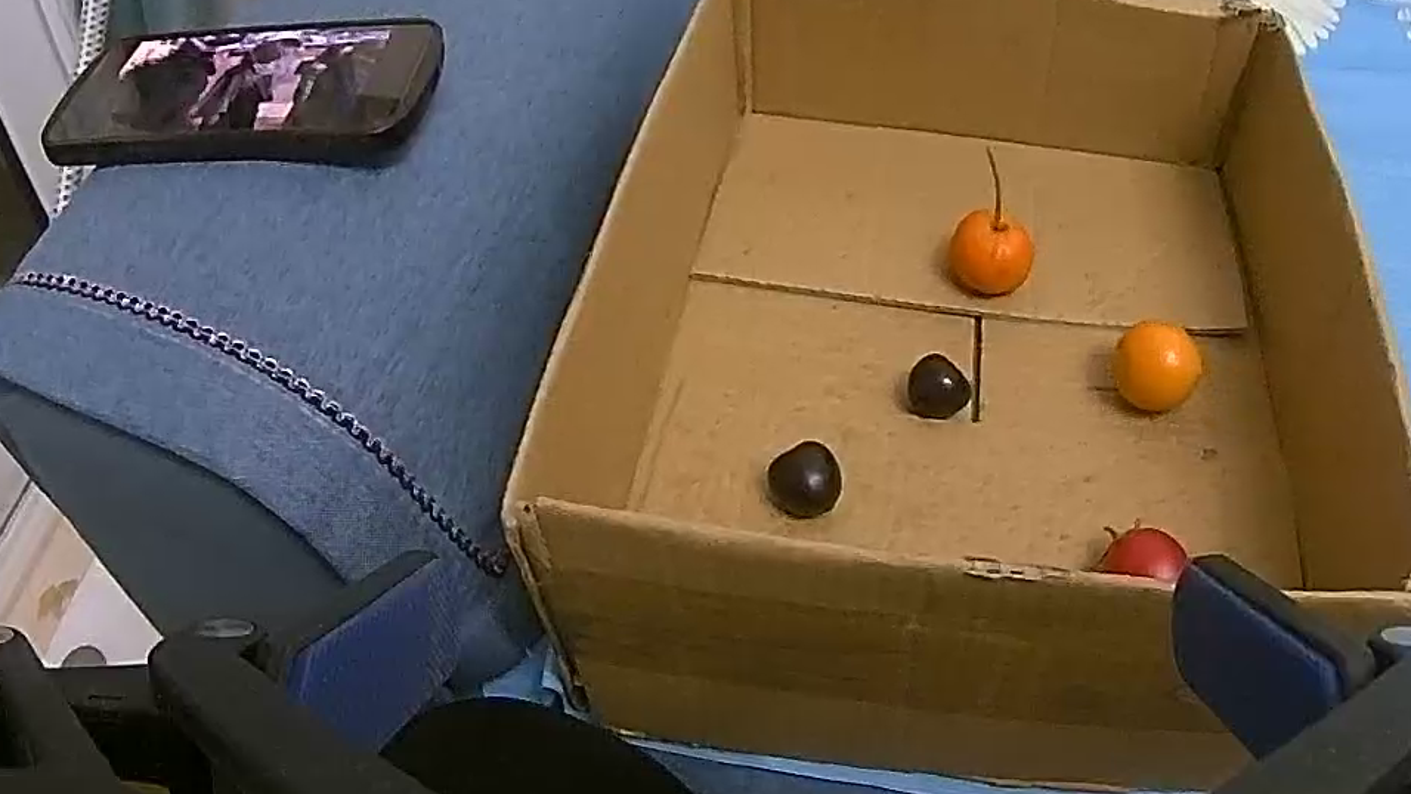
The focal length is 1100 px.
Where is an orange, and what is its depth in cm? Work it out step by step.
Location: (1153, 360)
Edges: (1156, 321), (1156, 411)
Apparent size = 411 - 321 = 90 px
True size: about 3.8 cm
Depth = focal length * true size / apparent size = 1100 * 3.8 / 90 = 46.4 cm
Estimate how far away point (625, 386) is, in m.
0.416
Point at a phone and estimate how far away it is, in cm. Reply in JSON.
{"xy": [316, 93], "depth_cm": 36.8}
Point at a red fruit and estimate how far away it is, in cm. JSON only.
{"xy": [1153, 540], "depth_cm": 38.2}
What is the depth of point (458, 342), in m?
0.366
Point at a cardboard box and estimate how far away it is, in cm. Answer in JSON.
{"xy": [760, 293], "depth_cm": 50.4}
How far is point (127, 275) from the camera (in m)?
0.311
